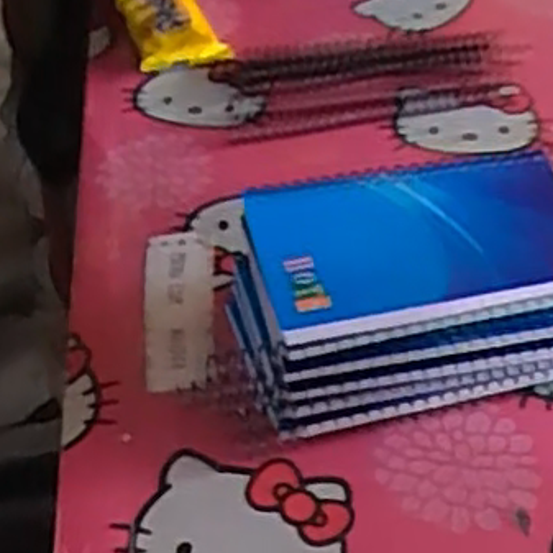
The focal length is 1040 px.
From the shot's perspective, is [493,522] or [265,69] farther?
[265,69]

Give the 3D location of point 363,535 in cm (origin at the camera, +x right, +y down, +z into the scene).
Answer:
(3.2, 9.6, 38.1)

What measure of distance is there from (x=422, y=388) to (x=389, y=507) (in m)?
0.05

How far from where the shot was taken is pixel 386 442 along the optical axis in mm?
416

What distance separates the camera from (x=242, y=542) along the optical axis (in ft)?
1.25

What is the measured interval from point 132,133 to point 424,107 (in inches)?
6.56

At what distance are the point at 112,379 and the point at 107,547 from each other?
8.7cm

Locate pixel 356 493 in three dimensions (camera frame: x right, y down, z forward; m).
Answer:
(0.031, 0.083, 0.396)

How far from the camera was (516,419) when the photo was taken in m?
0.42

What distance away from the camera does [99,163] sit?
0.57 m

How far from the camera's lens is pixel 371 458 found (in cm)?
41.2

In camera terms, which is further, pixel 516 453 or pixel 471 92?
pixel 471 92

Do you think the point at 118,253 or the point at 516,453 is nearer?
the point at 516,453

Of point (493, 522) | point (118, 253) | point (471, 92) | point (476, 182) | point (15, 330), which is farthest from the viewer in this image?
point (15, 330)

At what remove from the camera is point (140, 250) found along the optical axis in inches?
20.37

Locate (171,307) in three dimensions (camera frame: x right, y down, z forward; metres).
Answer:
(-0.049, 0.015, 0.481)

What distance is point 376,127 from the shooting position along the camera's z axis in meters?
0.59

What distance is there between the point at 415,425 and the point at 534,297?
0.07 metres

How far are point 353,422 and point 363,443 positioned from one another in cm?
1.0

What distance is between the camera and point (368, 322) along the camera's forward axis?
0.38 meters

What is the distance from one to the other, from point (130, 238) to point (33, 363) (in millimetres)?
1173

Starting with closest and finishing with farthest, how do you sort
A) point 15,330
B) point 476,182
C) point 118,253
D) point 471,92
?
point 476,182 < point 118,253 < point 471,92 < point 15,330

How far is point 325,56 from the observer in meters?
0.61
